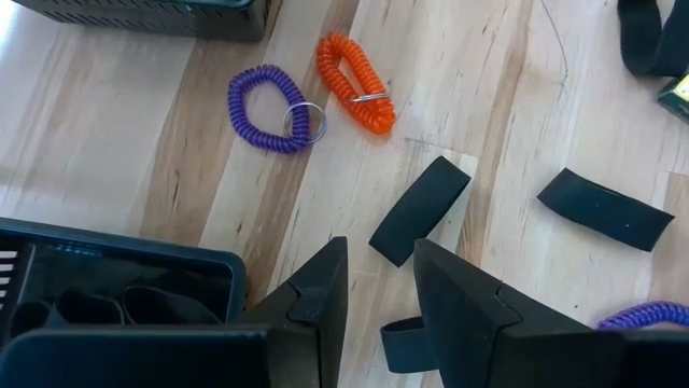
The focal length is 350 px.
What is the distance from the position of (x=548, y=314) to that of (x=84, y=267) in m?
0.220

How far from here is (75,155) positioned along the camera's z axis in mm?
201

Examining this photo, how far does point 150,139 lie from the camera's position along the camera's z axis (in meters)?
0.199

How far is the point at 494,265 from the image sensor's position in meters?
0.176

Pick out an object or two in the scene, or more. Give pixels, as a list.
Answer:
- dark mesh basket (118,281)

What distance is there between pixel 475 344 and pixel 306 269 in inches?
1.52

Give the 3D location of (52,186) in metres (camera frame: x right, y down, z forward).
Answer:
(-0.170, -0.006, 0.199)

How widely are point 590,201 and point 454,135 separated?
7.1cm

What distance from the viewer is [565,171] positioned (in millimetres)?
168

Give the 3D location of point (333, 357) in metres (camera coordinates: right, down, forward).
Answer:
(-0.003, 0.036, 0.077)

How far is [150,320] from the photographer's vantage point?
168mm

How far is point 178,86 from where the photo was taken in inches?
7.99

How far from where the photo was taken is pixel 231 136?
0.644 ft

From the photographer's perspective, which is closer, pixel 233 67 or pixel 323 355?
pixel 323 355

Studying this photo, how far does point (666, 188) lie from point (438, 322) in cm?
17.2

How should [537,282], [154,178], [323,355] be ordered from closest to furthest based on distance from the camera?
[323,355], [537,282], [154,178]

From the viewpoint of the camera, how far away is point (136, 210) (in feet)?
0.636
